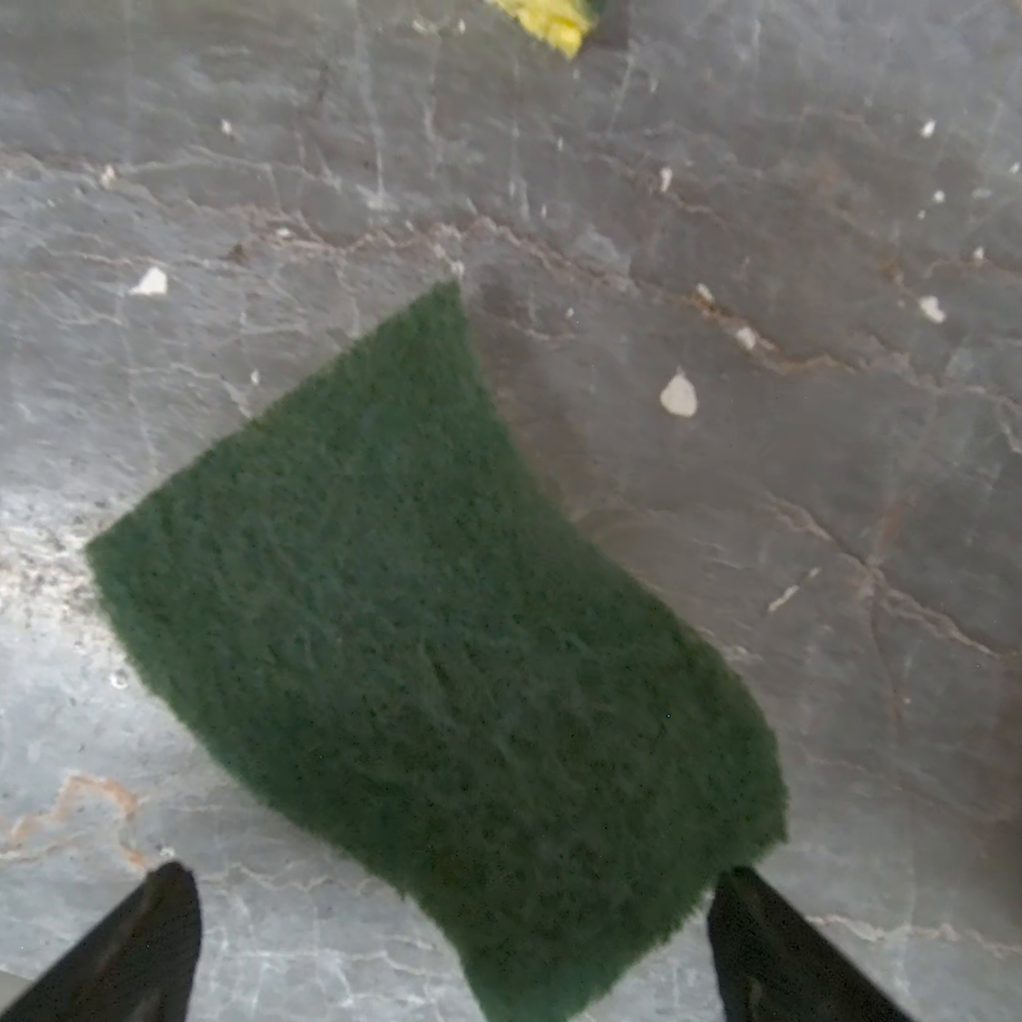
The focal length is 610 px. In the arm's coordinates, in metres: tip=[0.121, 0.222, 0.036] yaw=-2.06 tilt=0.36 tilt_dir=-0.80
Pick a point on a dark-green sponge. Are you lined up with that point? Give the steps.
Dark-green sponge: at (439, 659)
Where the gripper would land: (464, 862)
Error right in the image ~ -0.004 m
Error up in the image ~ 0.033 m
Image right, in the arm's axes = (cos(yaw), sin(yaw)) = (cos(-2.06), sin(-2.06)) = (-0.470, -0.883)
Image up, in the arm's axes = (-sin(yaw), cos(yaw)) = (0.883, -0.470)
Move = error right * image right + error up * image up = -0.004 * (-0.470, -0.883) + 0.033 * (0.883, -0.470) = (0.031, -0.012) m
Target = tip + move = (0.121, 0.222) + (0.031, -0.012) = (0.152, 0.210) m
Distance to move = sqrt(0.031**2 + (-0.012)**2) = 0.033 m
Lined up (within 0.02 m)? 0.033 >= 0.02, so no
